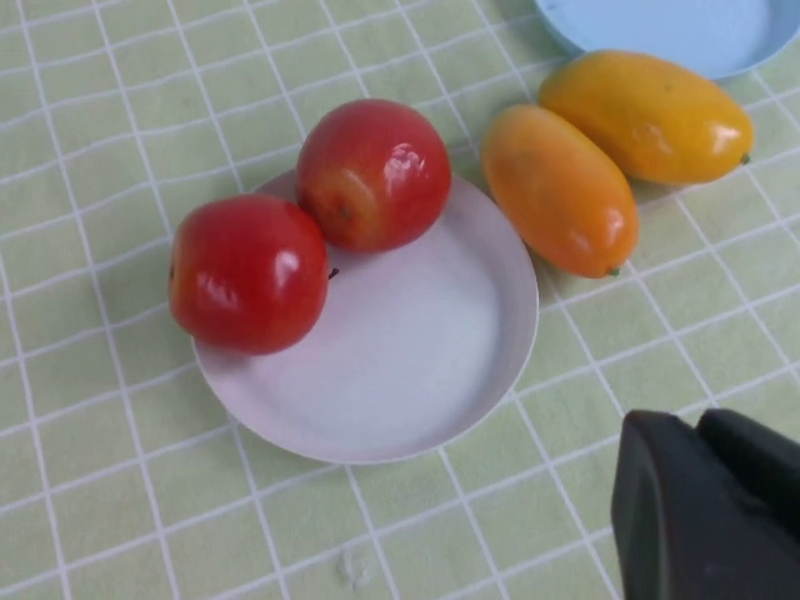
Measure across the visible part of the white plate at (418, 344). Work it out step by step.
Physical size ≈ 17.5 cm
Opposite edges: (258, 434), (528, 254)
Apparent size = √((528 − 258)² + (434 − 254)²) = 324 px
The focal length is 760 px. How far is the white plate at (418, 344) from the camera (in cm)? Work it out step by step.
Depth = focal length × physical size / apparent size = 760 × 17.5 / 324 = 41.0 cm
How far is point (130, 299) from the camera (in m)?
0.436
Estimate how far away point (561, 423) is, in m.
0.397
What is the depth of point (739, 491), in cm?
8.6
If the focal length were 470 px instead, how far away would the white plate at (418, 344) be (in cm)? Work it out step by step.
Depth = focal length × physical size / apparent size = 470 × 17.5 / 324 = 25.4 cm
